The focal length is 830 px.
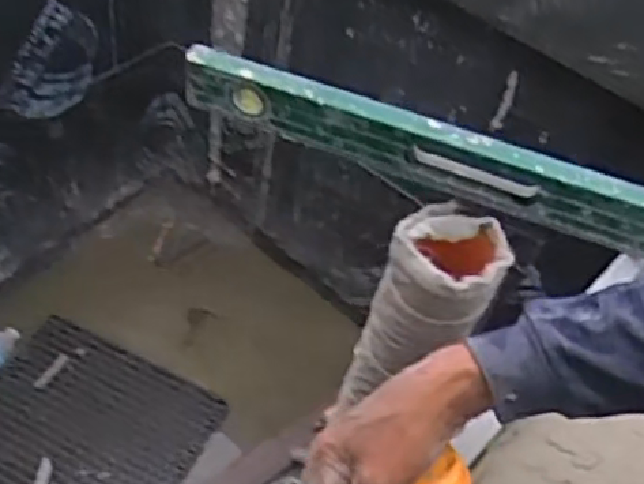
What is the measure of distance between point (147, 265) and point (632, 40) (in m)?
1.246

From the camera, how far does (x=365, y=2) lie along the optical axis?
59.01 inches

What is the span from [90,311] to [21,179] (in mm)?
353

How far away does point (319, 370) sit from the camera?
2.025 m

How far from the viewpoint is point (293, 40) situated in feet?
5.439

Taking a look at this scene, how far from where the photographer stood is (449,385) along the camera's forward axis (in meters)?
0.493

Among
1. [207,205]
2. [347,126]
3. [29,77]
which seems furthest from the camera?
[207,205]

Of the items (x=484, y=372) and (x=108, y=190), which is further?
(x=108, y=190)

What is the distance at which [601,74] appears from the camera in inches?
49.71

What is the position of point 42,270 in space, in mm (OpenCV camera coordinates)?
(-677, 69, 1966)

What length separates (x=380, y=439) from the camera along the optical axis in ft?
1.618

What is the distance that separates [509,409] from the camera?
0.510 metres

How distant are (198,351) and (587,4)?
3.825 ft

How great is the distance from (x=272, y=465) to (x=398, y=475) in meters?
1.319

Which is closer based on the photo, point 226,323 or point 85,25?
point 85,25

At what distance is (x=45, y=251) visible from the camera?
1985 mm

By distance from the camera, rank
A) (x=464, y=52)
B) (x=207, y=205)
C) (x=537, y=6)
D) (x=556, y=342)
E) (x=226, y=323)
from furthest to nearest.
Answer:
1. (x=207, y=205)
2. (x=226, y=323)
3. (x=464, y=52)
4. (x=537, y=6)
5. (x=556, y=342)

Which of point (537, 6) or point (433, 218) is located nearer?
point (433, 218)

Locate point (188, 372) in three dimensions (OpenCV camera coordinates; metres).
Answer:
(-0.322, 0.316, 1.981)

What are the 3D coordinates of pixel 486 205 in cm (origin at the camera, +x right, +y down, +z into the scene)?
(14.4, -3.2, 75.6)

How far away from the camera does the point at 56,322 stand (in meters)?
1.910

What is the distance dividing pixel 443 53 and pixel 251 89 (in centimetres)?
78.9

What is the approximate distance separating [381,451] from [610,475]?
24.9 cm
